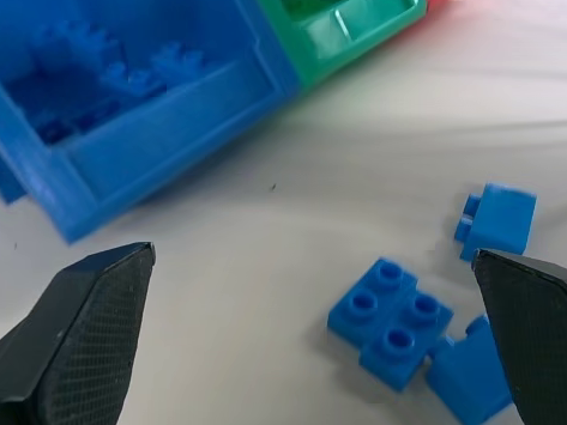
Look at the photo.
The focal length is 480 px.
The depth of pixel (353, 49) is 245 millimetres.
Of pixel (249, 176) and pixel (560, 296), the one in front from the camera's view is pixel (560, 296).
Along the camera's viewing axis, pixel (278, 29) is 217 millimetres out.
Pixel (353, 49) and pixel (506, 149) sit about 91 millimetres from each other.
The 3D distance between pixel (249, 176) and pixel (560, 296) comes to 158 millimetres.
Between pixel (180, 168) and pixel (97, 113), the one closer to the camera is pixel (180, 168).
